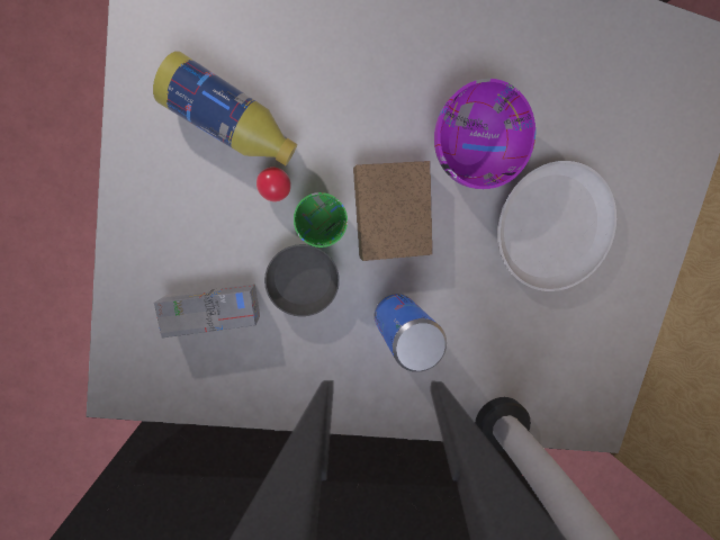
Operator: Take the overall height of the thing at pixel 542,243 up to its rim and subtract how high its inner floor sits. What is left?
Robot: around 1.5 cm
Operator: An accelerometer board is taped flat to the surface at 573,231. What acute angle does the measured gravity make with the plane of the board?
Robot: around 90 deg
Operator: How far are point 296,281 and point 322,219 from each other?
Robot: around 9.3 cm
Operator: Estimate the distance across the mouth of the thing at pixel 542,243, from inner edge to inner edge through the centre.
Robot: around 18.4 cm
